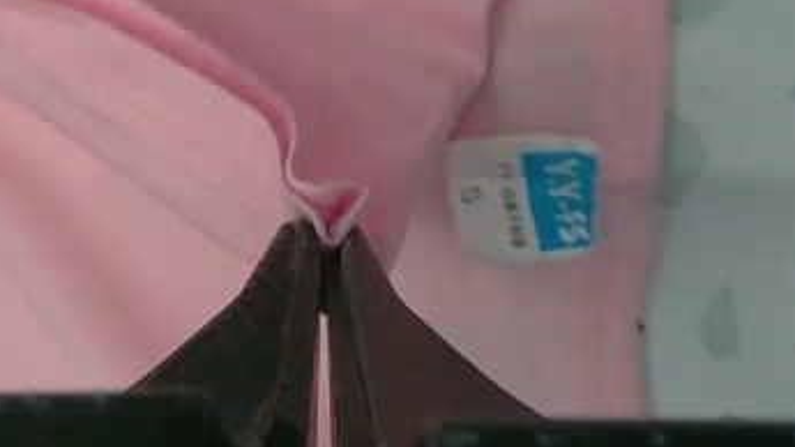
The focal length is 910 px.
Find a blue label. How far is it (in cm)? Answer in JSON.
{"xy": [561, 178], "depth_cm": 17.4}
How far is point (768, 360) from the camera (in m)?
0.17
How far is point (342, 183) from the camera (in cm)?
15.1
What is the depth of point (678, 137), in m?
0.17
